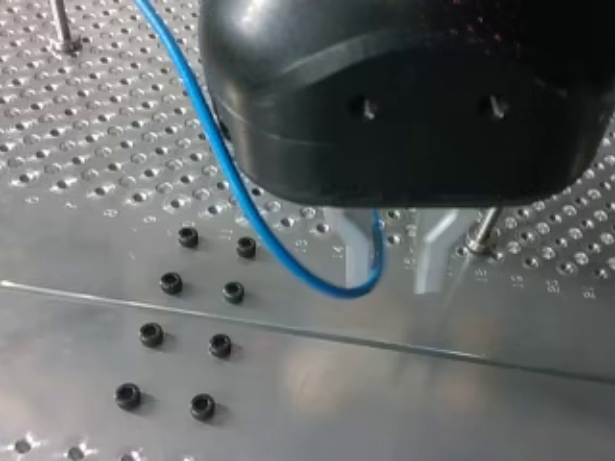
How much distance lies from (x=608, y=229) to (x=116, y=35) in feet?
1.177

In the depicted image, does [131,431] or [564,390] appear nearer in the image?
[131,431]

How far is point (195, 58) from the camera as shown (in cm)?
42.2

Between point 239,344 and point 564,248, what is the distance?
0.197 meters

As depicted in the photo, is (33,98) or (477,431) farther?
(33,98)

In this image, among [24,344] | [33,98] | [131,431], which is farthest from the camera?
[33,98]

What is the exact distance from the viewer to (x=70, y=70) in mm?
398

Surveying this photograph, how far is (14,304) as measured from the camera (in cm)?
27.4

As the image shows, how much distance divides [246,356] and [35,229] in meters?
0.128

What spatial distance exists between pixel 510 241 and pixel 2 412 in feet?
0.870

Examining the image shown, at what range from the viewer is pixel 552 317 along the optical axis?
0.299 m

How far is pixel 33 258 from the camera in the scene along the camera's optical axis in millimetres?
293

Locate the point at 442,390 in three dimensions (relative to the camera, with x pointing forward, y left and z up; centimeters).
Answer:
(26.4, -6.2, -7.4)

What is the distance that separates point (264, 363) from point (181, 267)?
68 mm

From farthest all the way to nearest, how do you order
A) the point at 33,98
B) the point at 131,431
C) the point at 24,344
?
the point at 33,98
the point at 24,344
the point at 131,431

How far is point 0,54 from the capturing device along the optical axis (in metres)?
0.400

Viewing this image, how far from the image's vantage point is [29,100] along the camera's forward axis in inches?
14.65

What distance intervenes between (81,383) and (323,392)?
10.2 cm

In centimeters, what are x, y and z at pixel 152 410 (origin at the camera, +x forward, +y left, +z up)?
(24.6, 6.4, -7.4)

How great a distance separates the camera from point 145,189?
0.332 m

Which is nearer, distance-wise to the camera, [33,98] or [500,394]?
[500,394]

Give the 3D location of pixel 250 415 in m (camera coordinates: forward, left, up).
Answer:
(0.248, 0.024, -0.079)

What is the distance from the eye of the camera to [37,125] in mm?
358
